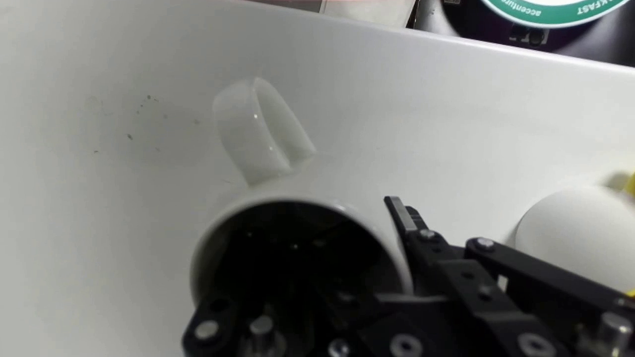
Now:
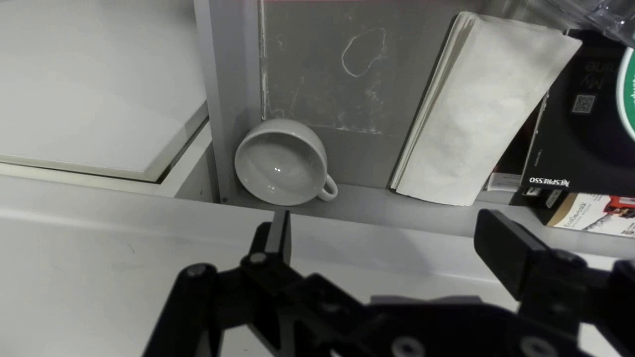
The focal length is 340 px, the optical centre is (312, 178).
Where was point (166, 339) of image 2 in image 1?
on the gripper
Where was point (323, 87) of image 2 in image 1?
out of view
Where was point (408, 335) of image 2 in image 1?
on the gripper
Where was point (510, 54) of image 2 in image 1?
out of view
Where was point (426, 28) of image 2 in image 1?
out of view
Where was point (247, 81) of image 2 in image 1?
out of view
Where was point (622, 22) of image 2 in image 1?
out of view
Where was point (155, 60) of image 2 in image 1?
out of view
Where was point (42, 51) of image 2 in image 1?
out of view
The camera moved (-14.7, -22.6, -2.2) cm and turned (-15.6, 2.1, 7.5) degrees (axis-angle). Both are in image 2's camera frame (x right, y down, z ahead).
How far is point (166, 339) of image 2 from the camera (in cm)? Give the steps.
In image 1: it moves with the camera, so can't triangulate
Depth by eye ≈ 7.9 cm
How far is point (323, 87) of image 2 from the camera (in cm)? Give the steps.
In image 1: out of view, so can't triangulate
Depth by eye ≈ 35.1 cm
